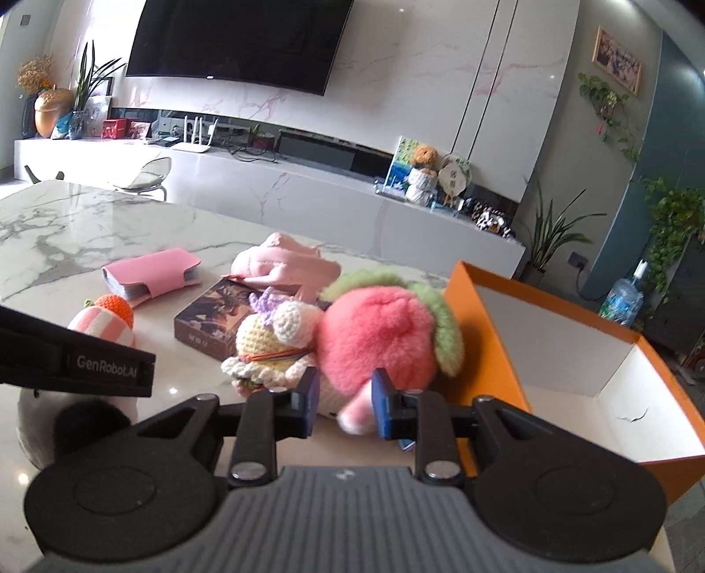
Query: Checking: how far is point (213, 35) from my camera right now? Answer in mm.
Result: 1162 mm, roughly.
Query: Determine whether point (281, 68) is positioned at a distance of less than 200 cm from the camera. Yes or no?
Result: yes
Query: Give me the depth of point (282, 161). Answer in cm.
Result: Maybe 157.2 cm.
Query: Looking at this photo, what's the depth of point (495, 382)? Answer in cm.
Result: Depth: 16.6 cm.
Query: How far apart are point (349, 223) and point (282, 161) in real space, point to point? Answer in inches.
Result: ~19.4 in
